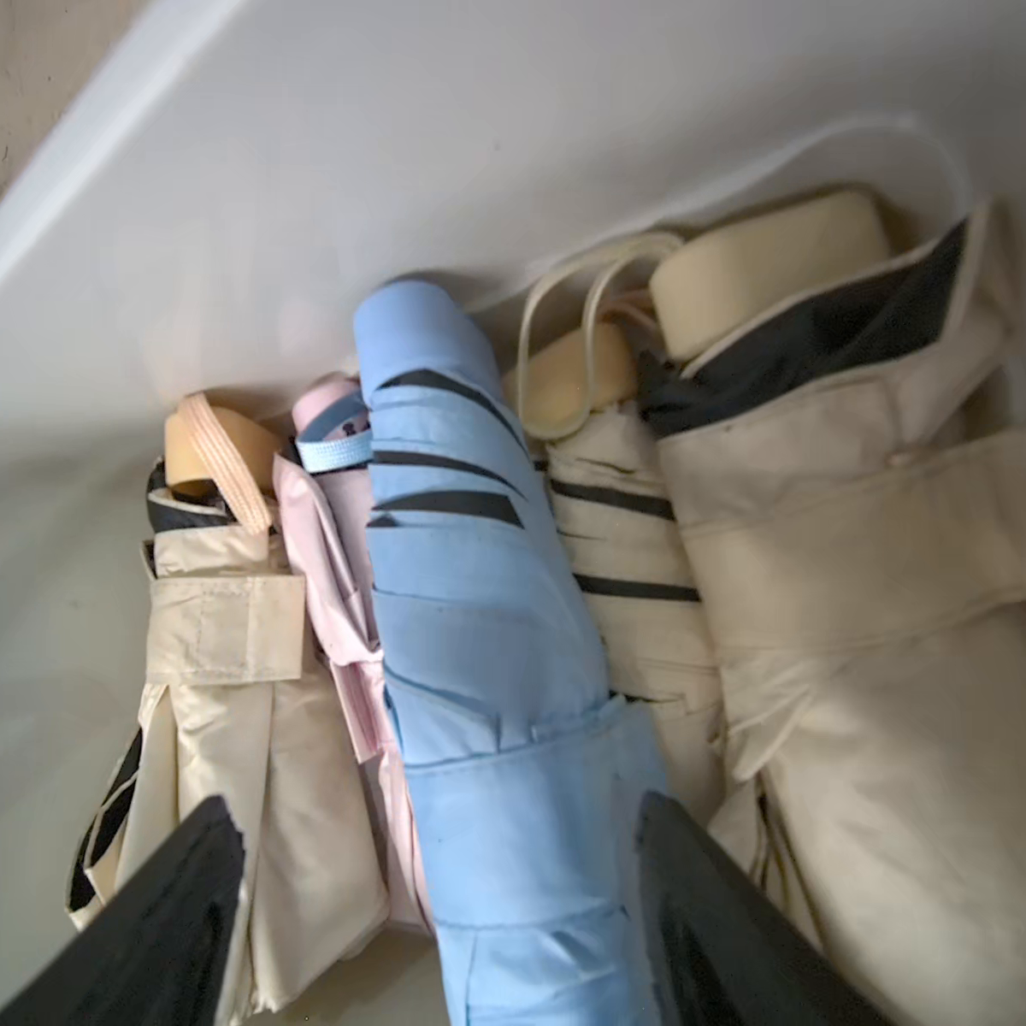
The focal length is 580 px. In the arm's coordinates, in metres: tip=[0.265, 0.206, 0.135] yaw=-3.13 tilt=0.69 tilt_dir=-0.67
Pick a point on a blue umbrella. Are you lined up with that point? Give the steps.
Blue umbrella: pixel (534, 763)
Going straight down, the gripper lands at: (522, 759)
Gap right in the image ≈ 0.001 m
Gap up in the image ≈ -0.002 m
Image right, in the arm's axes = (cos(yaw), sin(yaw)) = (cos(-3.13), sin(-3.13)) = (-1.000, -0.012)
Image up, in the arm's axes = (-sin(yaw), cos(yaw)) = (0.012, -1.000)
Move = gap right × image right + gap up × image up = 0.001 × (-1.000, -0.012) + (-0.002) × (0.012, -1.000) = (-0.001, 0.002) m
Goal = tip + move = (0.265, 0.206) + (-0.001, 0.002) = (0.264, 0.208) m
Distance to move = √((-0.001)² + 0.002²) = 0.002 m
Lined up (within 0.02 m)? 0.002 < 0.02, so yes
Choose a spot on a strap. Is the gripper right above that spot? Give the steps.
Strap: pixel (939, 539)
Going straight down, the gripper lands at: (522, 759)
Gap right in the image ≈ 0.071 m
Gap up in the image ≈ 0.044 m
Image right, in the arm's axes = (cos(yaw), sin(yaw)) = (cos(-3.13), sin(-3.13)) = (-1.000, -0.012)
Image up, in the arm's axes = (-sin(yaw), cos(yaw)) = (0.012, -1.000)
Move = gap right × image right + gap up × image up = 0.071 × (-1.000, -0.012) + 0.044 × (0.012, -1.000) = (-0.070, -0.045) m
Goal = tip + move = (0.265, 0.206) + (-0.070, -0.045) = (0.195, 0.161) m
Distance to move = √((-0.070)² + (-0.045)²) = 0.083 m
Lined up (within 0.02 m)? 0.083 ≥ 0.02, so no
